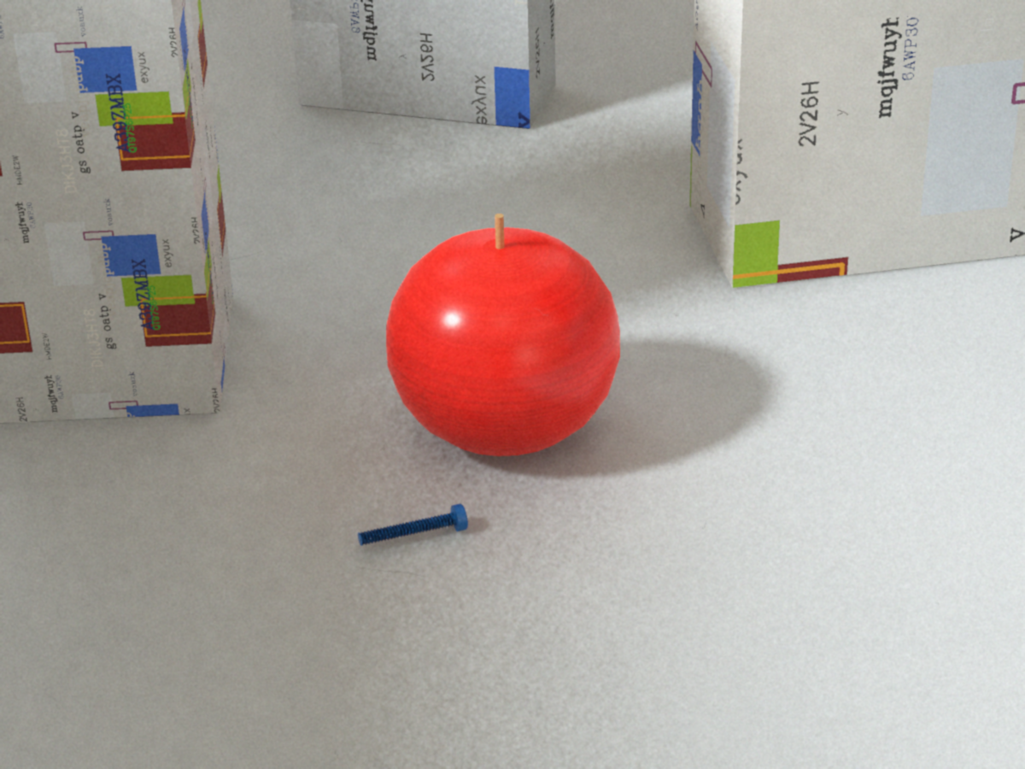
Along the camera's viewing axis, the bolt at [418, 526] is twenty-four inches out.
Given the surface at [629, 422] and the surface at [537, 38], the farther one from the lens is the surface at [537, 38].
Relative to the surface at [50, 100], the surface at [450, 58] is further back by eight inches.
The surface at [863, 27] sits twenty-seven inches from the camera.
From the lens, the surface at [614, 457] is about twenty-five inches away.
